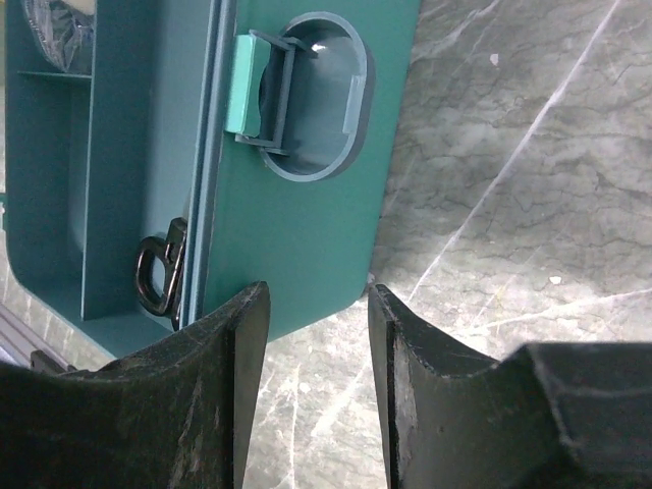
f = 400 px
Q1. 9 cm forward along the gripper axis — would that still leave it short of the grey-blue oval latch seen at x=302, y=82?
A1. no

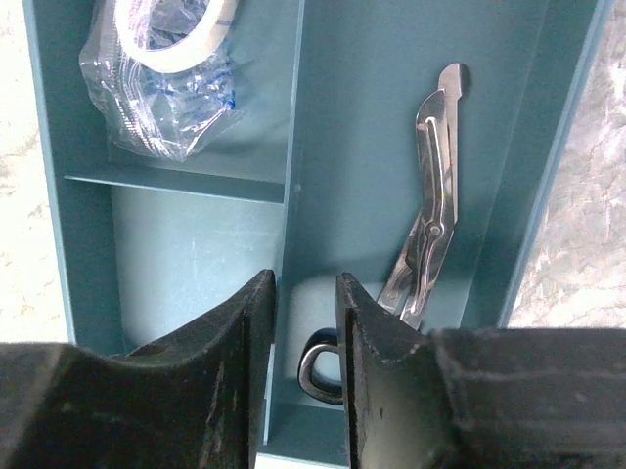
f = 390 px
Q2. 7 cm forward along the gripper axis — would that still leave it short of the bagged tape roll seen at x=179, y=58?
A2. no

